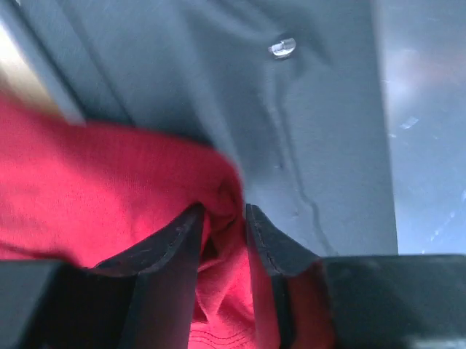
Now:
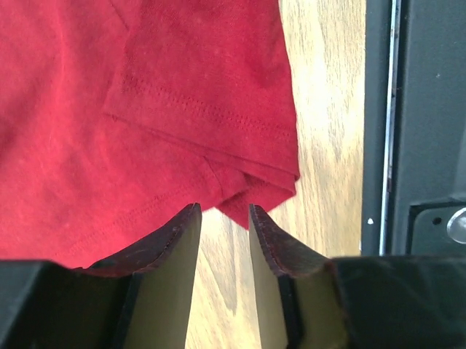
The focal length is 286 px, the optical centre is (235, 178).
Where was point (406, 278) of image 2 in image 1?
on the gripper
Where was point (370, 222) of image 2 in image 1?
out of view
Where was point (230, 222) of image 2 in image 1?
out of view
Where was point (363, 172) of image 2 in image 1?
out of view
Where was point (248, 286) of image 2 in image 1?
out of view
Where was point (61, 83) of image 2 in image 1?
out of view
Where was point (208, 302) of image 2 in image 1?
out of view
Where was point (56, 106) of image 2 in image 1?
out of view
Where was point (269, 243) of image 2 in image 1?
on the gripper
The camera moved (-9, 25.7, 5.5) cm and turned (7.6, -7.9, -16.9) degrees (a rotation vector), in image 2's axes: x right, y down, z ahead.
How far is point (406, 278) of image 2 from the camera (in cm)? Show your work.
Same point in image 1: it moves with the camera, so can't triangulate
Estimated depth ≈ 3.2 cm
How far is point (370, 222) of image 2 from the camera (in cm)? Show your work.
Same point in image 1: out of view, so can't triangulate
Estimated depth ≈ 21.5 cm
